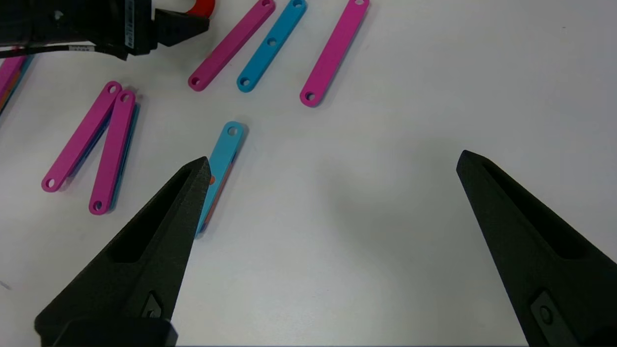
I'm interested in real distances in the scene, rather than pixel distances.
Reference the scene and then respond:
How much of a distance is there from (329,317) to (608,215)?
0.24m

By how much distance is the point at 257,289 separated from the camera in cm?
27.7

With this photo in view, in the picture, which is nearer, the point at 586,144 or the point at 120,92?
the point at 586,144

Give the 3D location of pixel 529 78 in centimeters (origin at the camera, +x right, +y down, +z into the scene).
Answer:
(20.2, -8.7, 29.2)

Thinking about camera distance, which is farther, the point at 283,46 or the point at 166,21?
the point at 283,46

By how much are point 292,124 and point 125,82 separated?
19.4cm

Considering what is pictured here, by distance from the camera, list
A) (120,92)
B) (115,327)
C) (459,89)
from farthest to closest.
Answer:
(120,92) → (459,89) → (115,327)

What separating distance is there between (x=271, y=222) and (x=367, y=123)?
0.13 m

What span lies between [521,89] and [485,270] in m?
0.17

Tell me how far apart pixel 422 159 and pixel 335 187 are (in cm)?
8.1

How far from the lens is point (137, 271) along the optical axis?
0.07 metres

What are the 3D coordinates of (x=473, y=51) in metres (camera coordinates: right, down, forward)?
(0.157, -0.116, 0.305)

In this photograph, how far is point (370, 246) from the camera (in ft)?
0.90

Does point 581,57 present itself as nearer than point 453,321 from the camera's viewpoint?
No

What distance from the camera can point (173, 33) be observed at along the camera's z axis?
11.72 inches

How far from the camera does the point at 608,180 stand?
263mm

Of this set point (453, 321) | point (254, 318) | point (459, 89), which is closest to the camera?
point (453, 321)

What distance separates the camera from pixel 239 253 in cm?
28.7

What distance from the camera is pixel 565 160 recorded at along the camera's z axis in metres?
0.27

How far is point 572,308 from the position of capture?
0.07m

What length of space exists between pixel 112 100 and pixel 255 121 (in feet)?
0.50

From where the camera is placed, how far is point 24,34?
223 mm

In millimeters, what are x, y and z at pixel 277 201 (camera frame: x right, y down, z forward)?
(-28, 26, 294)
